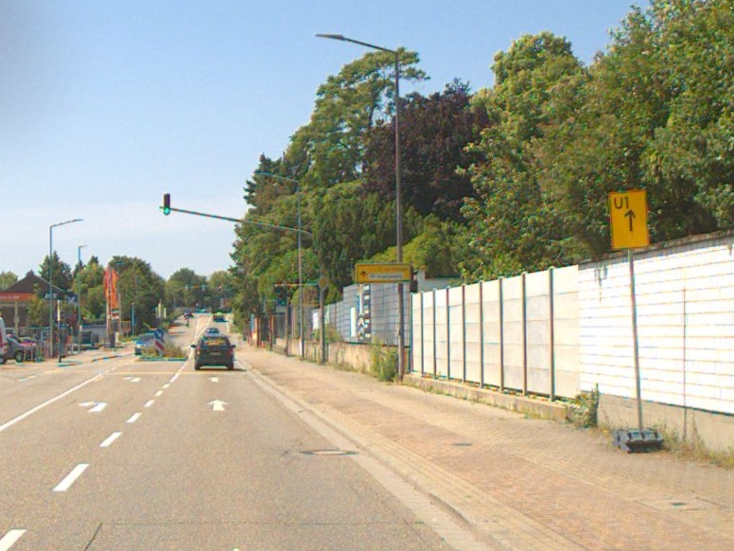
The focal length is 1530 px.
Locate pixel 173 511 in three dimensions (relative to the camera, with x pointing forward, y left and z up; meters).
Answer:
(12.77, 1.63, -1.90)

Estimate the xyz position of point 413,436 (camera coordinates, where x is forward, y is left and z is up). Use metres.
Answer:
(20.87, -0.64, -2.10)

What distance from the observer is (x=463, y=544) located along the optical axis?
1109 cm

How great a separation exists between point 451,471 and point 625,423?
5.01 metres

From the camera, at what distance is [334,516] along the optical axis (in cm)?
1270

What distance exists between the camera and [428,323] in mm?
38363

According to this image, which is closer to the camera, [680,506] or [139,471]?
[680,506]

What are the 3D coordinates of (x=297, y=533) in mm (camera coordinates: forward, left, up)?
(11576, 528, -1874)

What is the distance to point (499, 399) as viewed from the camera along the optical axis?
92.2 ft

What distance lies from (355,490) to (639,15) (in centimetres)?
984

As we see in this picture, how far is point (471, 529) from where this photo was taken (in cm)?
1197

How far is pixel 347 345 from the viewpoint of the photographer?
186ft

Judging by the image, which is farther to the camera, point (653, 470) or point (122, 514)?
point (653, 470)

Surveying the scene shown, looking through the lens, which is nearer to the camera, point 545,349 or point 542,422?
point 542,422

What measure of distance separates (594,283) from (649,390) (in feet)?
9.70

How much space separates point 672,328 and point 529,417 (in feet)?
19.8

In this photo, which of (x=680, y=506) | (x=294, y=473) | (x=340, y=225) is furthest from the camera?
(x=340, y=225)

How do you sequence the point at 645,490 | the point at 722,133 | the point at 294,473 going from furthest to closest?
the point at 294,473
the point at 722,133
the point at 645,490

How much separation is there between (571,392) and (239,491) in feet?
33.8

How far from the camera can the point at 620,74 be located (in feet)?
69.4

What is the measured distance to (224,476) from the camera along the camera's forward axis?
631 inches

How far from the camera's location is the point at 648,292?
19.3 meters

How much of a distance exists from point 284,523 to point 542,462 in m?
4.95
